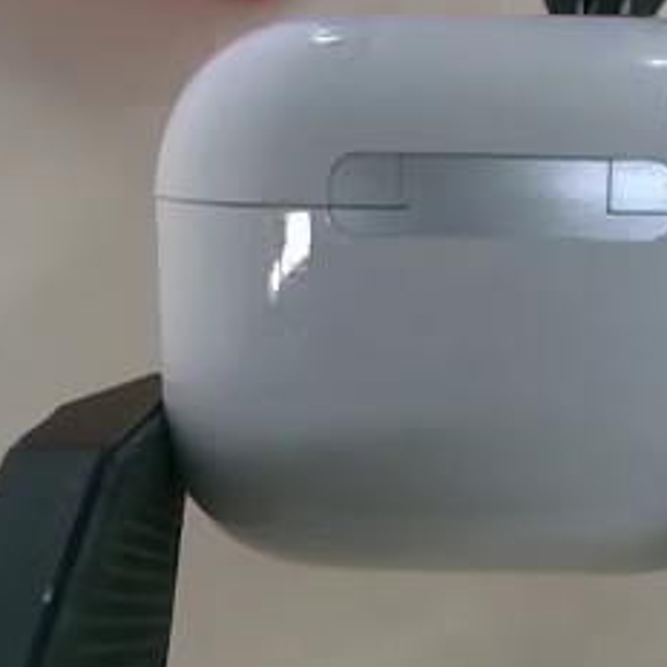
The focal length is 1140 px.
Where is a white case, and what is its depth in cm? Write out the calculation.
Pixel: (487, 265)
Edges: (488, 21), (488, 564)
Apparent size = 564 - 21 = 543 px
Actual size ≈ 4.2 cm
Depth = focal length · actual size / apparent size = 1140 · 4.2 / 543 = 8.8 cm
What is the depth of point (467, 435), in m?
0.087
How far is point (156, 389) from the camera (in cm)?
9.5
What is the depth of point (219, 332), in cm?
8.6
